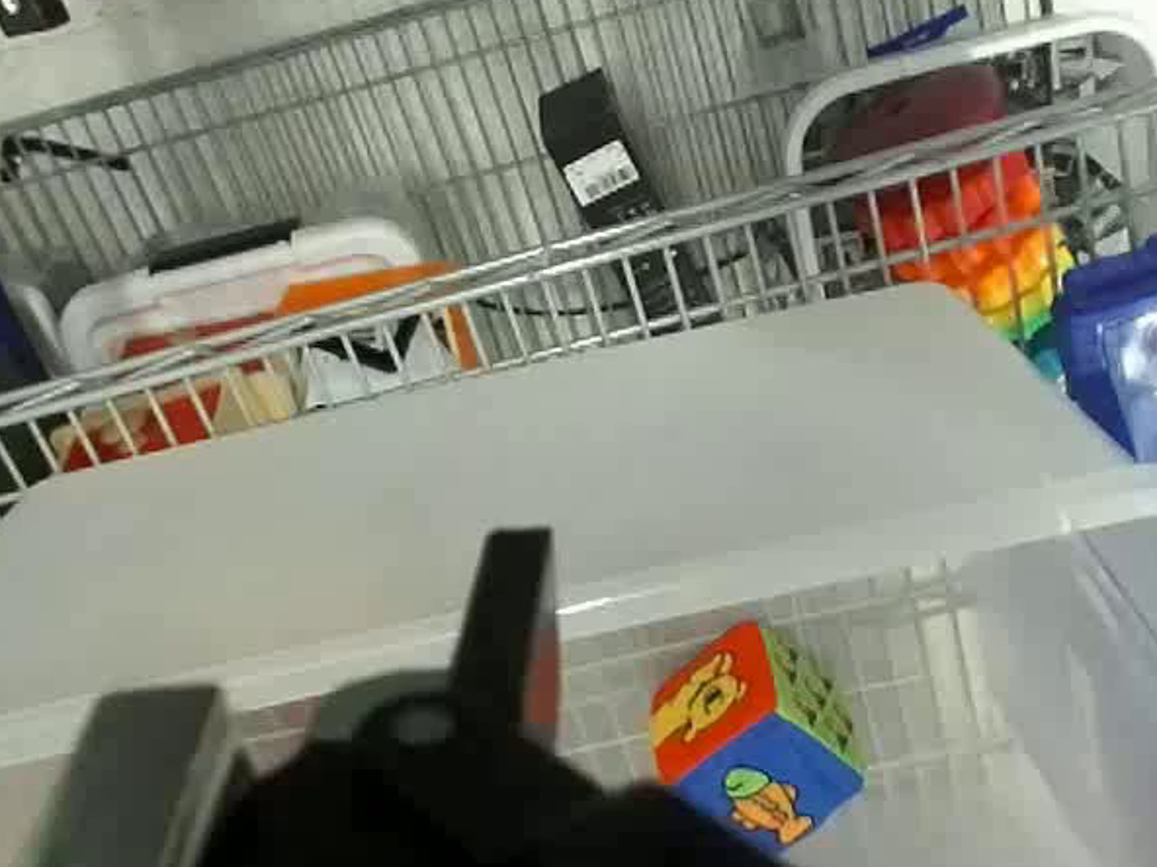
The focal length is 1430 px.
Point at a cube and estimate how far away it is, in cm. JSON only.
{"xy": [751, 721], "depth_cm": 72.7}
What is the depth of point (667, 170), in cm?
149.7
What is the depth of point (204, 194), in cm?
147.7
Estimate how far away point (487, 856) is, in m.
0.099
